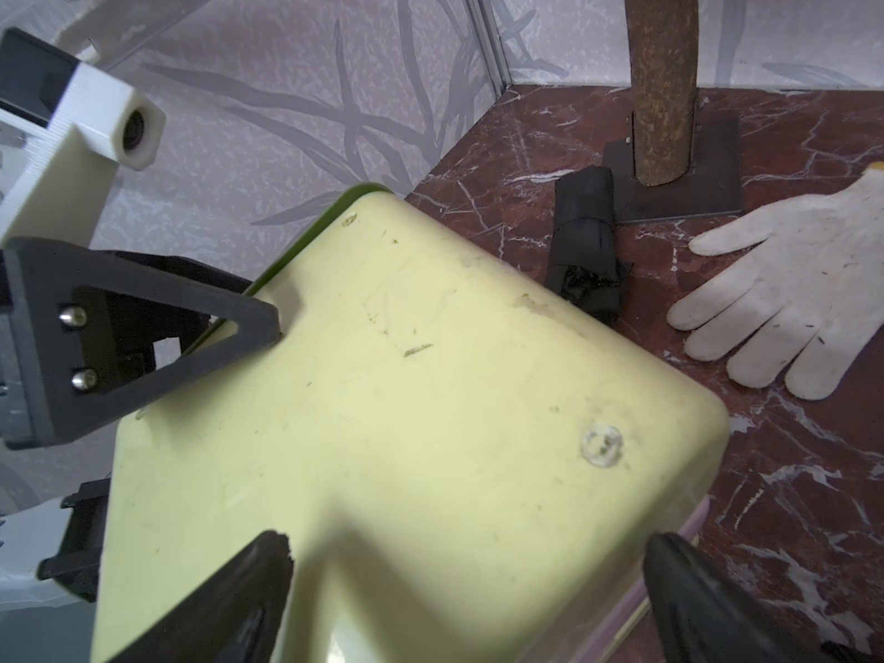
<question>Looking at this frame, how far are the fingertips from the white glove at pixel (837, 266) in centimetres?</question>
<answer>About 37.5 cm straight-line.</answer>
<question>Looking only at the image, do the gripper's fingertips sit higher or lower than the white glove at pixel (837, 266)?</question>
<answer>The gripper's fingertips are lower in the image.</answer>
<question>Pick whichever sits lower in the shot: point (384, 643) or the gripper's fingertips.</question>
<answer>Point (384, 643) is lower in the shot.</answer>
